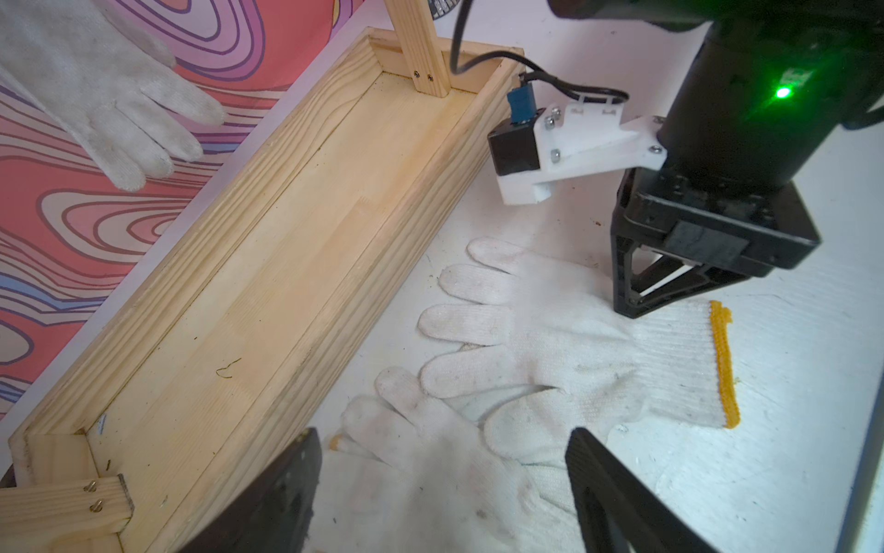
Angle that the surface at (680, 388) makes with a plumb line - 89 deg
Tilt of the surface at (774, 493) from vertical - 90 deg
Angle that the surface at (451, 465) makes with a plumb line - 88 deg
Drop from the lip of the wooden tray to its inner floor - 1.9 inches
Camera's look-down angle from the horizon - 60 deg
